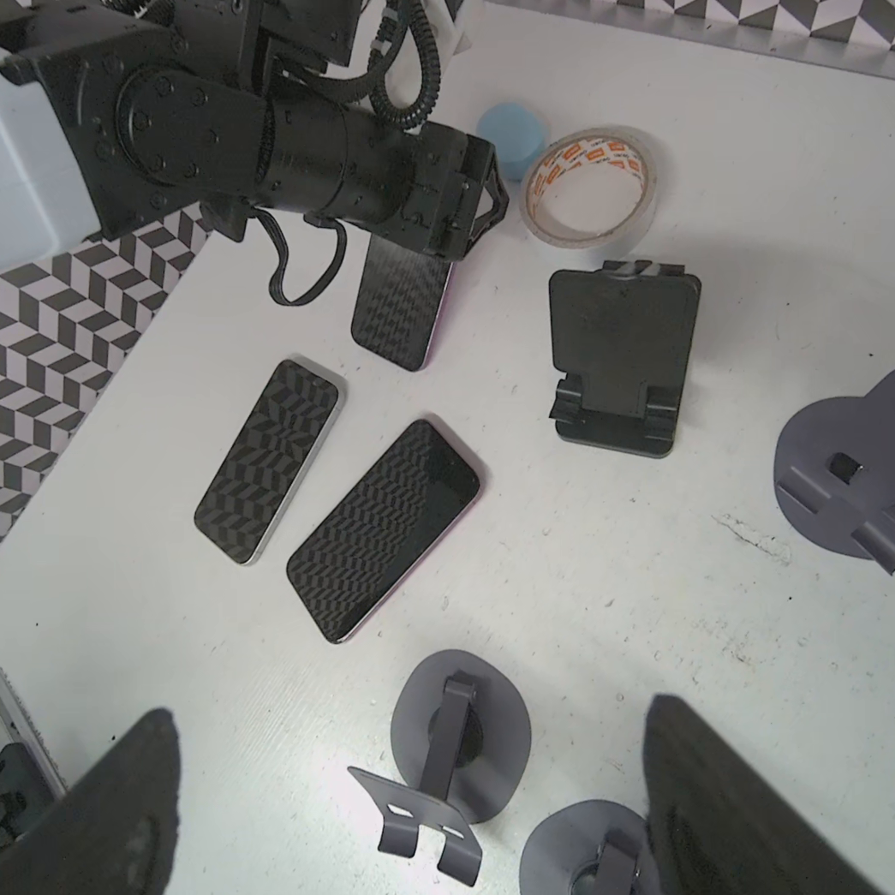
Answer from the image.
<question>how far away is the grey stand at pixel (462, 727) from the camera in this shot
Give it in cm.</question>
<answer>32.0 cm</answer>
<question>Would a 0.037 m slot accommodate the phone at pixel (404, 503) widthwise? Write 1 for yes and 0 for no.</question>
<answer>0</answer>
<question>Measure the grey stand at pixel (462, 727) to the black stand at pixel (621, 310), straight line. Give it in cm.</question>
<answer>22.8 cm</answer>
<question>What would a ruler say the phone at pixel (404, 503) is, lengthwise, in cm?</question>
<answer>14.5 cm</answer>
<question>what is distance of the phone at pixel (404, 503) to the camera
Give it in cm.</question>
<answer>38.9 cm</answer>
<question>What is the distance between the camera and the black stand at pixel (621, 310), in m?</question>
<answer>0.283 m</answer>
